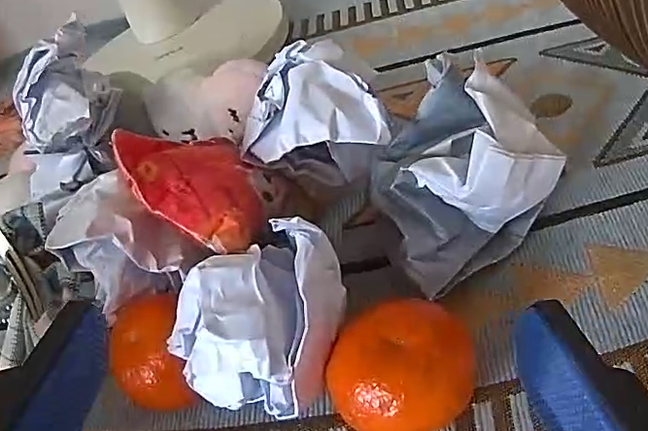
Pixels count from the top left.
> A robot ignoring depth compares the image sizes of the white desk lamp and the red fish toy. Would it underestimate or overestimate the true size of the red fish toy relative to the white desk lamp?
overestimate
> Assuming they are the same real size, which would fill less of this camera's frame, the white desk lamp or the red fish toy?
the white desk lamp
